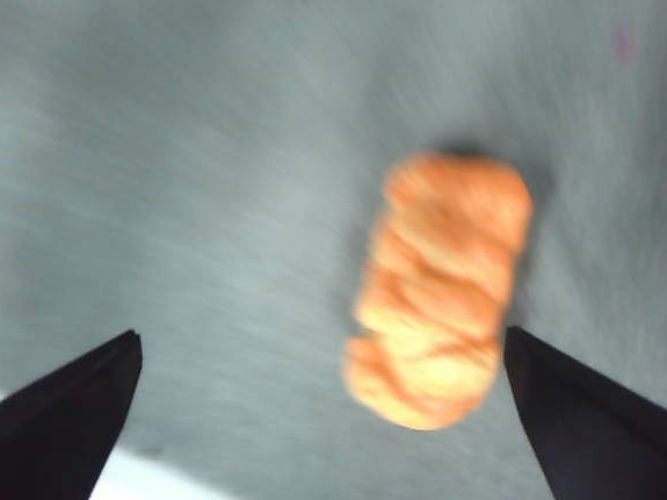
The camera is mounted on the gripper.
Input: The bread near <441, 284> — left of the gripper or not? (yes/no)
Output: no
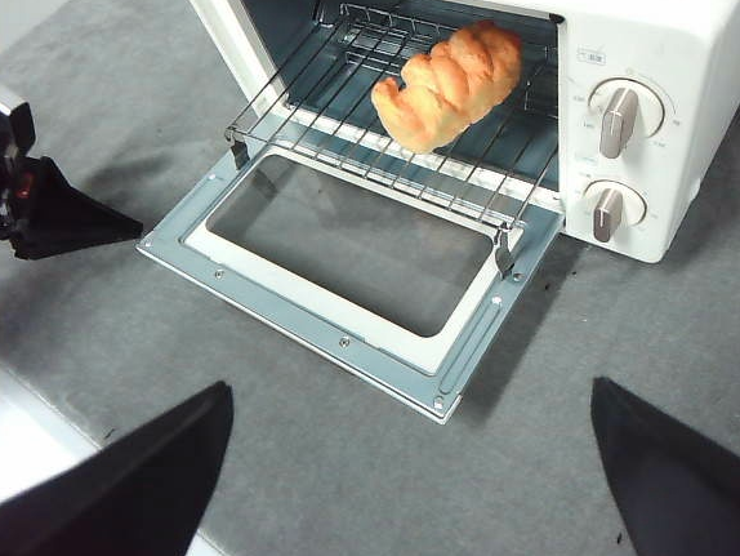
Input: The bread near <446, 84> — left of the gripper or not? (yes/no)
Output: no
